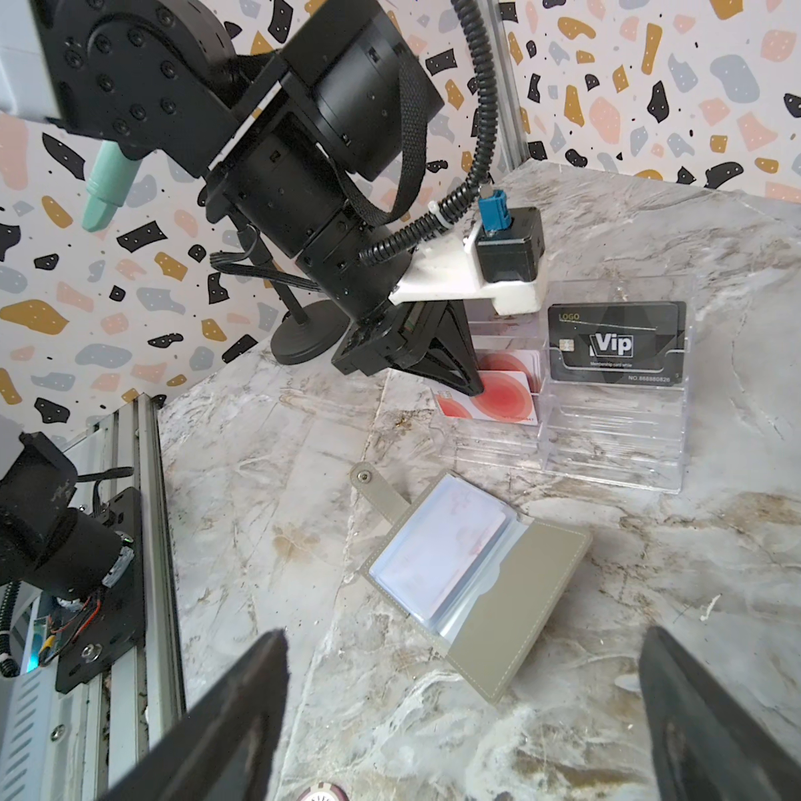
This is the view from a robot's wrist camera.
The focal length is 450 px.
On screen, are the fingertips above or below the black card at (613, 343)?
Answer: below
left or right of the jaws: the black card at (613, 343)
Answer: right
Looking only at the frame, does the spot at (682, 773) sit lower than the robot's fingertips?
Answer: yes
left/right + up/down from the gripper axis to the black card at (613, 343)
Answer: 103 mm to the right and 21 mm down
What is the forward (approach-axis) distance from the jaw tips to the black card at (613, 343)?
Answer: 238 mm
